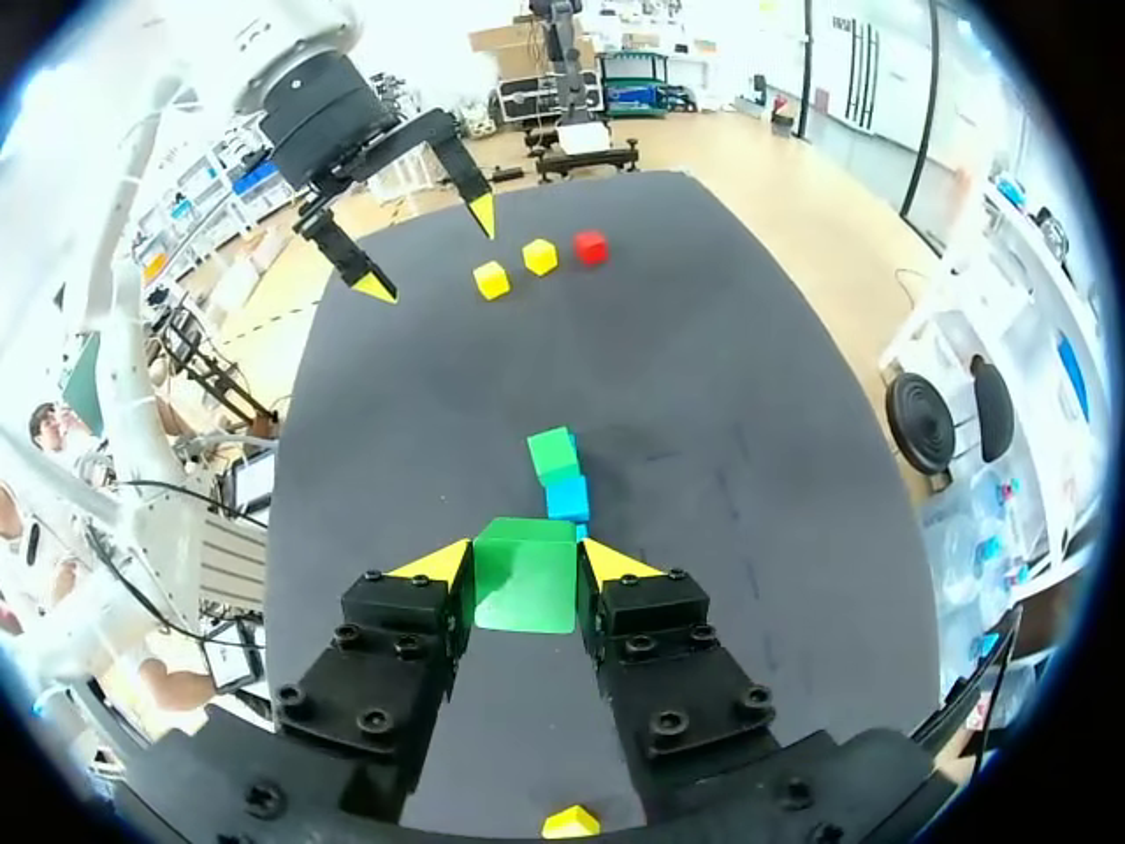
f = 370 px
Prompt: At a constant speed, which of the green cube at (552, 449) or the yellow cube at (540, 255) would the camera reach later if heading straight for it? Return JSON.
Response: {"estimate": "the yellow cube"}

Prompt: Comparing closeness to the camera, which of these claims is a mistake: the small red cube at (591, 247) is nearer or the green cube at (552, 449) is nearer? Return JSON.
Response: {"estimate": "the small red cube is nearer"}

